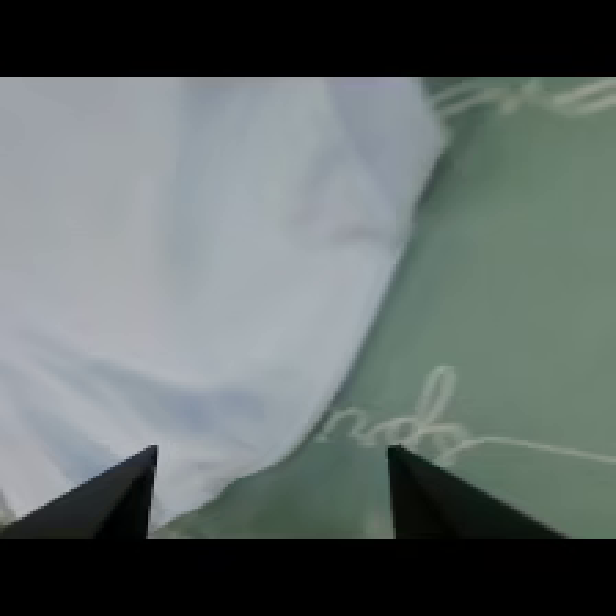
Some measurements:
**Seen from the camera, which is farther off, the point at (x=141, y=460) or the point at (x=397, y=331)?**
the point at (x=397, y=331)

**Depth reading at the point at (x=578, y=265)? A rough figure will do.**
about 186 mm

**Please report the distance between the lens and the point at (x=559, y=375). A rough figure will do.**
about 207 mm

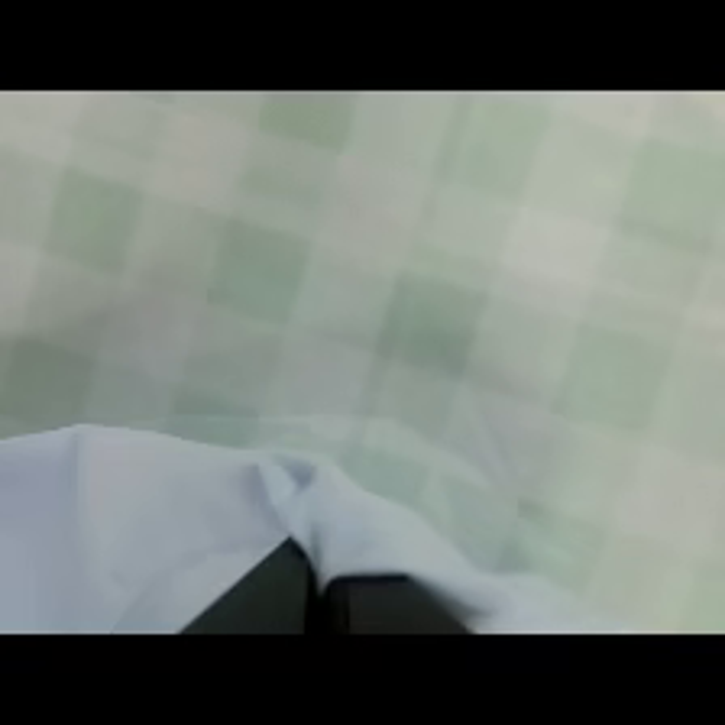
**Depth reading at the point at (x=464, y=156)? A rough figure will do.**
about 304 mm

**Please report the distance between the lens and the point at (x=347, y=341). A rough figure will do.**
about 315 mm

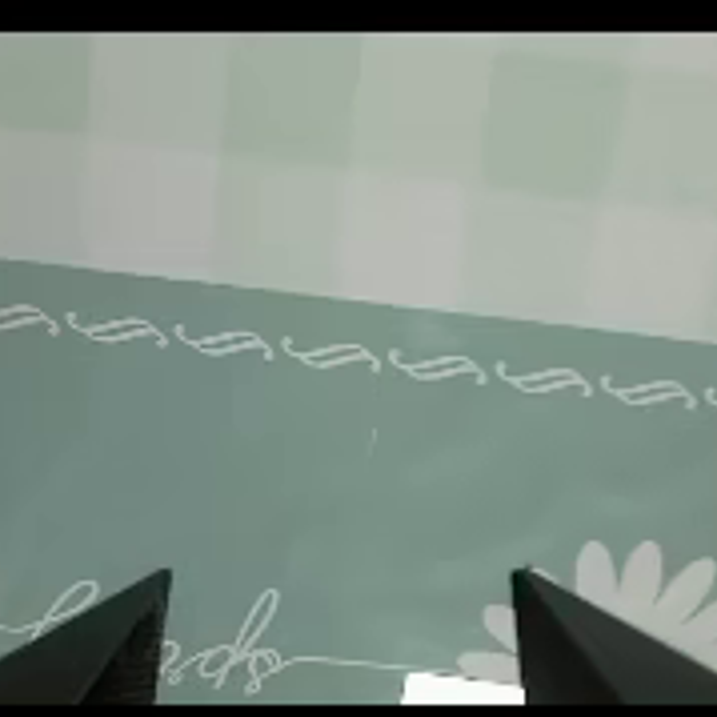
**Depth reading at the point at (x=442, y=602)? A rough figure will do.**
about 328 mm

**Please report the distance between the lens and the point at (x=630, y=326). A rough figure will do.**
about 302 mm

